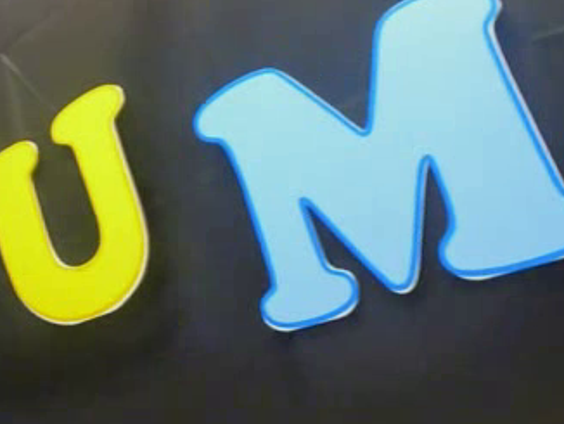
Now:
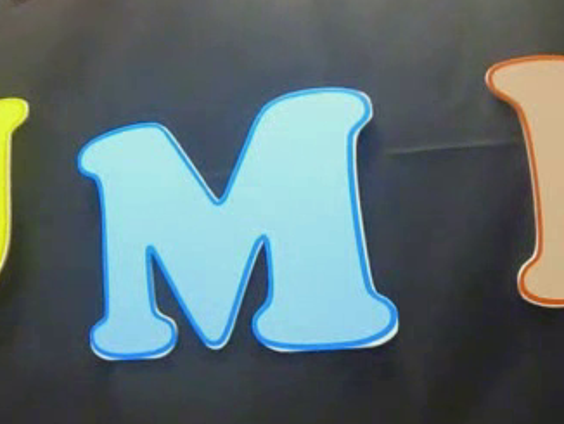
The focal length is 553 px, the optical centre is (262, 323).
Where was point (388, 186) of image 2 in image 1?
[543, 75]
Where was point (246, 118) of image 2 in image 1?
[364, 39]
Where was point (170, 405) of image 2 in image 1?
[366, 366]
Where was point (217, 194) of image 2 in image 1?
[360, 124]
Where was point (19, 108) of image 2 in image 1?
[113, 94]
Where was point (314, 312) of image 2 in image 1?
[506, 227]
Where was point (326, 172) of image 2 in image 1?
[473, 73]
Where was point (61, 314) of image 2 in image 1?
[223, 294]
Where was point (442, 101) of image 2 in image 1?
out of view
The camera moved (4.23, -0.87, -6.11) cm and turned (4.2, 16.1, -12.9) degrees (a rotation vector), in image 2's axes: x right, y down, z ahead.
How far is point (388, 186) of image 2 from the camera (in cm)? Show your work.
Same point in image 1: (543, 75)
Lens distortion: too large to triangulate
Estimated depth ~ 52.5 cm
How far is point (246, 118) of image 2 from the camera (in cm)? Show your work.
Same point in image 1: (364, 39)
Lens distortion: too large to triangulate
Estimated depth ~ 55.6 cm
